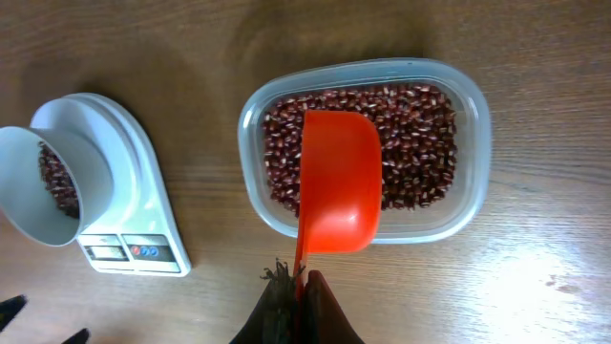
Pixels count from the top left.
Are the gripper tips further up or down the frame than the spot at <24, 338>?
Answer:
Up.
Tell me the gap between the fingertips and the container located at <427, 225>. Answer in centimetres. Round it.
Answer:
14 cm.
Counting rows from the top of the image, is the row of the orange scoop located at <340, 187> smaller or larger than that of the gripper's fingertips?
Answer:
Smaller.
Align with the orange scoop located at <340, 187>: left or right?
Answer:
Right.
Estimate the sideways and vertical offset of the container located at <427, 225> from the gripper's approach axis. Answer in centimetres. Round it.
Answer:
8 cm to the right, then 5 cm down.
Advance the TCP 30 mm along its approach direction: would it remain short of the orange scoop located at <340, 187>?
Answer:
No.
